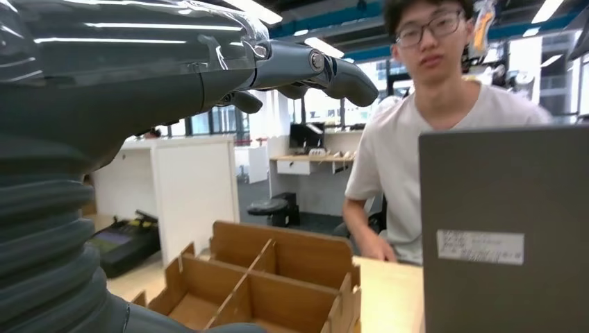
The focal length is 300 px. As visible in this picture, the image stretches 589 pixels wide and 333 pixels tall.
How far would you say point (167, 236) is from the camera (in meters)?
0.553

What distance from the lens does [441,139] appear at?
22.9 centimetres

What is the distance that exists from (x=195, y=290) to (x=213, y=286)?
33mm

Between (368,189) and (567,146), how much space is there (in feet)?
2.048

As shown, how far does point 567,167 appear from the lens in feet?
0.662

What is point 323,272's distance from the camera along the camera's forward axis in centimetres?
31.2

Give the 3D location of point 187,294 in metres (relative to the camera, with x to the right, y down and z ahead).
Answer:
(-0.126, 0.152, 0.349)

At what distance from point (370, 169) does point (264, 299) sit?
57.0cm

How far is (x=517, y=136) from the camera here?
0.208 metres

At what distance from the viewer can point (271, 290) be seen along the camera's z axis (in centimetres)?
28.5

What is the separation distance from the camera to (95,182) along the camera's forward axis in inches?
40.66

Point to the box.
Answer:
(278, 277)

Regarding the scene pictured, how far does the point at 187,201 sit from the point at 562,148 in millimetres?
559

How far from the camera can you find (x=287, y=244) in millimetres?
328

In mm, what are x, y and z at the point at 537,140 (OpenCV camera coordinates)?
(167, -17, 204)
